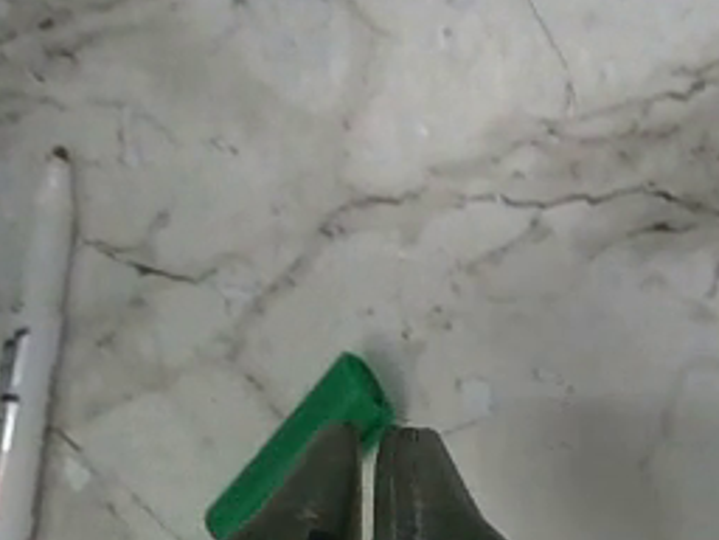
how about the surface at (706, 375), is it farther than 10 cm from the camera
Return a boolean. true
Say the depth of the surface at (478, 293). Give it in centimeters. 18.7 cm
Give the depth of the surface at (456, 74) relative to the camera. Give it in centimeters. 18.5 cm
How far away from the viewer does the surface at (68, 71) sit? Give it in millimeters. 210 mm
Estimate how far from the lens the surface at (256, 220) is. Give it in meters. 0.200 m
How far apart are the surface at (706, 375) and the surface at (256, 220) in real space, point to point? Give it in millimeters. 82 mm
